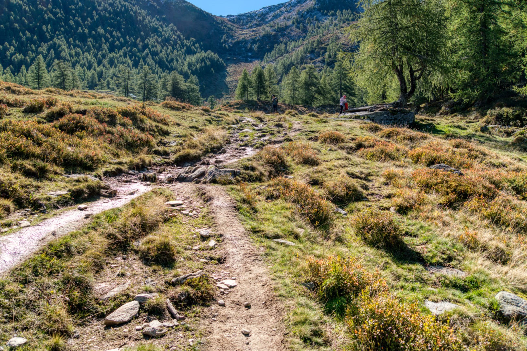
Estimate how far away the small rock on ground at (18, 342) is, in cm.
391.6
